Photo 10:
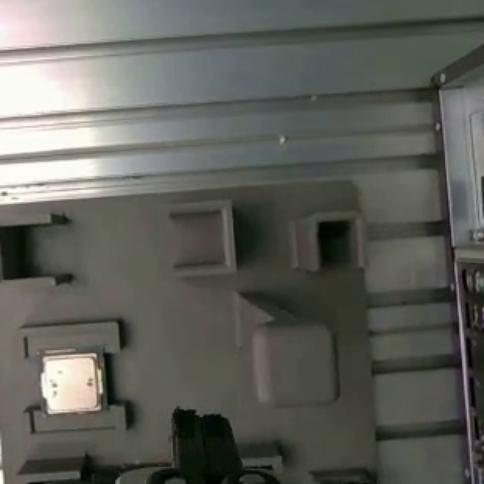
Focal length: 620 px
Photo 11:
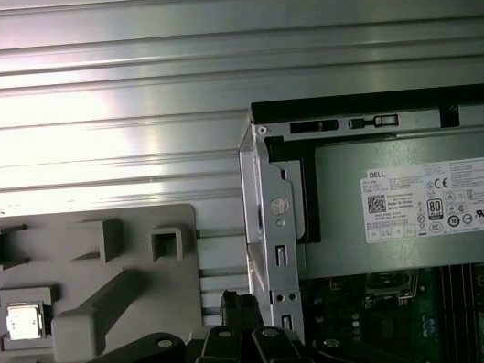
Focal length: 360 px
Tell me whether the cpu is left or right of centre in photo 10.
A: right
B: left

B

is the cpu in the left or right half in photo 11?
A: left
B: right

A

